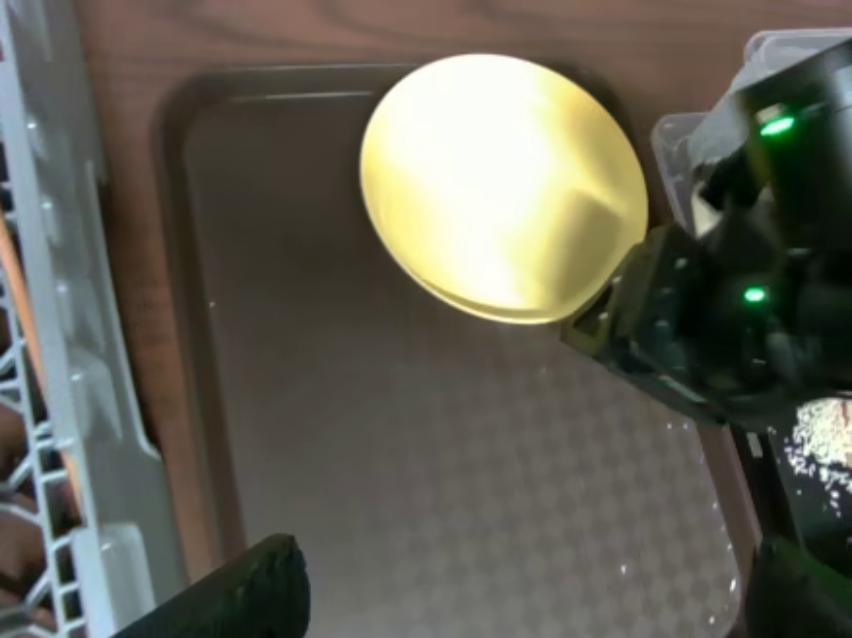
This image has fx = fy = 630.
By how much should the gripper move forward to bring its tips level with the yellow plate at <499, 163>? 35.1 centimeters
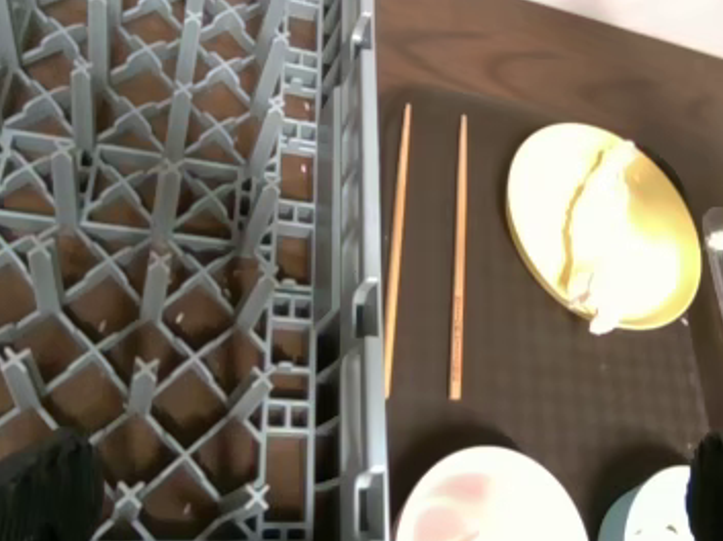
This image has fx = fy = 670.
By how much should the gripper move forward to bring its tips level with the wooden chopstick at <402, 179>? 39.9 centimeters
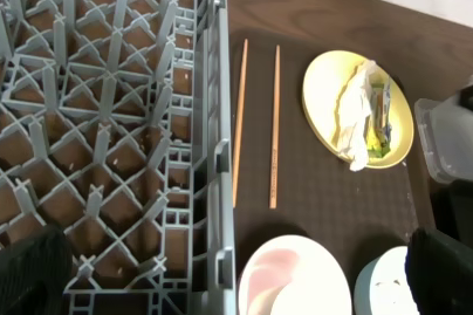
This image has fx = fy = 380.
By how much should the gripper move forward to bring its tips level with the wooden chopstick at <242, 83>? 39.7 centimeters
